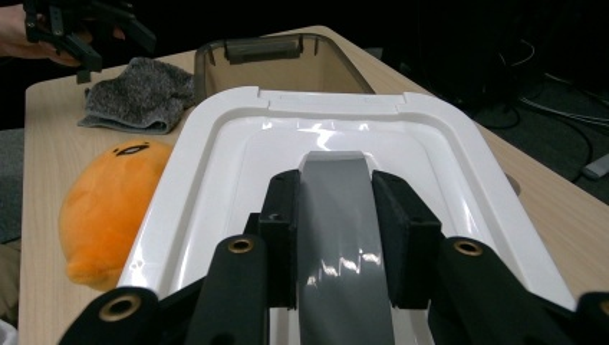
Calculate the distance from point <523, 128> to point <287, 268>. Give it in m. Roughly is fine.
The distance is about 1.94 m.
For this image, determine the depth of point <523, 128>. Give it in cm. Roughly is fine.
Point <523, 128> sits about 162 cm away.
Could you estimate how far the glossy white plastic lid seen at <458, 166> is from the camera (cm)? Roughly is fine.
16 cm.
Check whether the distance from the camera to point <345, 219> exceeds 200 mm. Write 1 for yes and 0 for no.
0
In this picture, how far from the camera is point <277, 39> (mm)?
It's 389 mm away.
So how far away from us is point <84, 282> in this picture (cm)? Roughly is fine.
About 21 cm.
